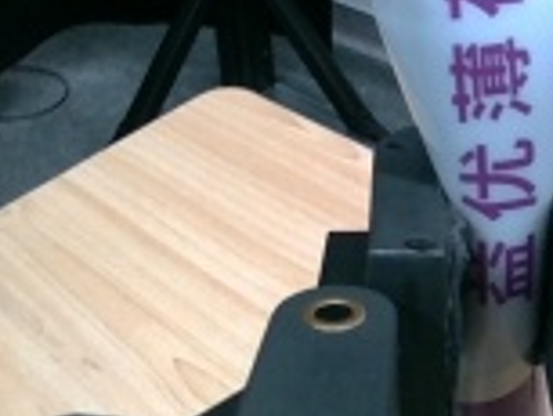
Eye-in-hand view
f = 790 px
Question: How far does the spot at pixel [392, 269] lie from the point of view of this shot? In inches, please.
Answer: 3.0in

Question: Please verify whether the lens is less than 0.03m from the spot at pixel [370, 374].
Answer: no

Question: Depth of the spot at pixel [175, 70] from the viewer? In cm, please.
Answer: 150.4cm

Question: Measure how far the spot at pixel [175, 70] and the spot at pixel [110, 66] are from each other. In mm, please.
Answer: 341mm

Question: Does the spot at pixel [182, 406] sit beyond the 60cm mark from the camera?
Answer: no

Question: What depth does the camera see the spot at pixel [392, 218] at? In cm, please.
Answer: 8.1cm

